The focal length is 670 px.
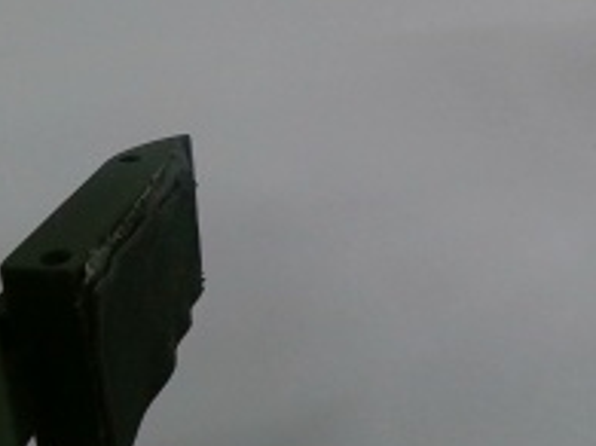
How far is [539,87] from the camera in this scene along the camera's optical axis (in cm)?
21.6

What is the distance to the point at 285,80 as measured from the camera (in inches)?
8.08

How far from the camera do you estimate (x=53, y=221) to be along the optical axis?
0.077 metres

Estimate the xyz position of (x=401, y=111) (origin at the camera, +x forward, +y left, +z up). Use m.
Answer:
(0.202, -0.032, 0.035)

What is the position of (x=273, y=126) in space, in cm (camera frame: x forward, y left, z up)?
(19.3, 0.7, 2.8)

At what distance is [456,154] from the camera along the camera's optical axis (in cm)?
19.4

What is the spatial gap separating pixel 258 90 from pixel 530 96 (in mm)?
91

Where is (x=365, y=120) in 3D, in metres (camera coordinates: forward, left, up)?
(0.198, -0.021, 0.031)

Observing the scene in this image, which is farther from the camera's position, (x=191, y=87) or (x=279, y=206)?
(x=191, y=87)

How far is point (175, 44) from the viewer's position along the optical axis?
210 millimetres

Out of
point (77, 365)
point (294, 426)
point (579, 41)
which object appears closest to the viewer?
point (77, 365)

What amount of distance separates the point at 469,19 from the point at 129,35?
0.392ft

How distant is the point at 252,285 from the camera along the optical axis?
0.528 ft

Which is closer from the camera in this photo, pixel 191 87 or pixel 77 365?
pixel 77 365

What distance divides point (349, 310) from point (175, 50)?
10.2 centimetres

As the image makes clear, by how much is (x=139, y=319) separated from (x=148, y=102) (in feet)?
0.416

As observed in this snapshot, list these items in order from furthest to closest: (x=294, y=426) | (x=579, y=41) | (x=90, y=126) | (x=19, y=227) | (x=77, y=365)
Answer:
1. (x=579, y=41)
2. (x=90, y=126)
3. (x=19, y=227)
4. (x=294, y=426)
5. (x=77, y=365)

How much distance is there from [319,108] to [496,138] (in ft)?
0.182

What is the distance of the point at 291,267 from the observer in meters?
0.165

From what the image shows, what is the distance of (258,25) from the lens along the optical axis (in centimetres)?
22.1

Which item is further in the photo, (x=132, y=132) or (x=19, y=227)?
(x=132, y=132)

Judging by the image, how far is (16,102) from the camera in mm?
188

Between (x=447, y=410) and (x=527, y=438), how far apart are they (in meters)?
0.018
